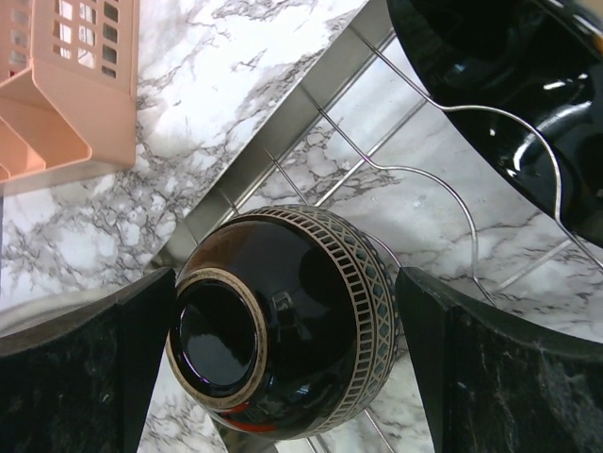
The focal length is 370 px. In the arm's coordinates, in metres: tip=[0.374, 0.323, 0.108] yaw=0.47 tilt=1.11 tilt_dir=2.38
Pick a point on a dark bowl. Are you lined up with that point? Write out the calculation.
Dark bowl: at (285, 330)
Going straight down, the gripper lands at: (286, 273)
Offset right in the image ≈ 0.007 m
Offset up in the image ≈ -0.020 m
Image right, in the arm's axes = (cos(yaw), sin(yaw)) = (cos(0.47), sin(0.47)) = (0.892, 0.453)
Image up, in the arm's axes = (-sin(yaw), cos(yaw)) = (-0.453, 0.892)
Move = offset right × image right + offset up × image up = 0.007 × (0.892, 0.453) + (-0.020) × (-0.453, 0.892) = (0.015, -0.015) m
Target = tip + move = (0.374, 0.323) + (0.015, -0.015) = (0.389, 0.308) m
Distance to move = √(0.015² + (-0.015)²) = 0.021 m
Lined up (within 0.02 m)? 0.021 ≥ 0.02, so no
